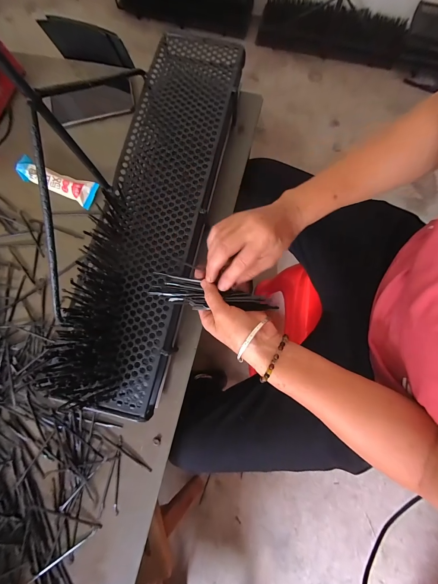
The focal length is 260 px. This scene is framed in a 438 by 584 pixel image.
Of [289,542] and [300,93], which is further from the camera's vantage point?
[300,93]

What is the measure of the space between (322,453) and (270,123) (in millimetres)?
1278

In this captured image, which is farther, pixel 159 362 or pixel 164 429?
pixel 164 429

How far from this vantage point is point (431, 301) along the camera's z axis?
0.246m

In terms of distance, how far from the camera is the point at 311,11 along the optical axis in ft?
3.609

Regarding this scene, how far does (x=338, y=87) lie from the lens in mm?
1195

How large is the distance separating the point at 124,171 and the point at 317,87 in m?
1.252

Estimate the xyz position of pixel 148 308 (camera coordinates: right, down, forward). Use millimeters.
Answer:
(-98, 24, 364)

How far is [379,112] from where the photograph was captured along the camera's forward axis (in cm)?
114.4

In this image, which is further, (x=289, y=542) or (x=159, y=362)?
(x=289, y=542)

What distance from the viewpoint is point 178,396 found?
42.1 cm

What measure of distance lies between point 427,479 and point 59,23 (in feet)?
2.869

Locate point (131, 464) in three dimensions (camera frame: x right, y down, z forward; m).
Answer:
(-0.137, 0.271, 0.411)

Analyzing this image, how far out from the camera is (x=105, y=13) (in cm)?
127.2

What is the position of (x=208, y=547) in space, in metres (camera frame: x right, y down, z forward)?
(-0.035, 0.820, 0.840)

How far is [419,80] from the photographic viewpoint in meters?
1.189

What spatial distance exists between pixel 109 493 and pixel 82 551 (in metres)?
0.084

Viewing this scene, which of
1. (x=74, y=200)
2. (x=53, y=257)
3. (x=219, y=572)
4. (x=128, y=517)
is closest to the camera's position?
(x=53, y=257)

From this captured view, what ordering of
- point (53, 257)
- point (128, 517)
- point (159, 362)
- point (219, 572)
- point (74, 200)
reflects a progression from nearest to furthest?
point (53, 257) → point (159, 362) → point (128, 517) → point (74, 200) → point (219, 572)

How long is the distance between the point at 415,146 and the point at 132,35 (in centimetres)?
154.9

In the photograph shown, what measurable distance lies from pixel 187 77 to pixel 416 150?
1.195 feet

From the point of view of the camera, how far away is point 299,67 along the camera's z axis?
120.2 cm

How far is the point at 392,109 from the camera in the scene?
113.6 centimetres
